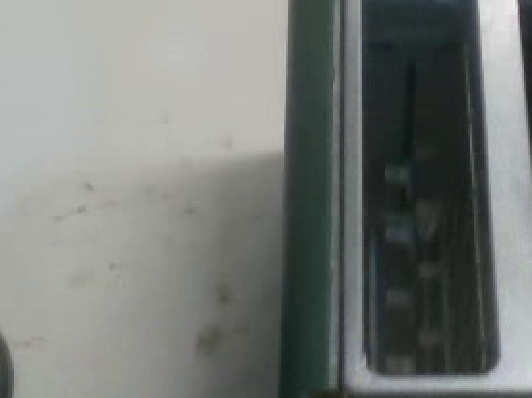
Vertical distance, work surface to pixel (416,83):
11 centimetres.
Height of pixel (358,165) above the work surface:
16 centimetres.
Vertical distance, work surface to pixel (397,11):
14 centimetres.
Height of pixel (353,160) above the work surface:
16 centimetres.
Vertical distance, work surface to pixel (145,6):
0 centimetres.
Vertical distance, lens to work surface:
44 centimetres.
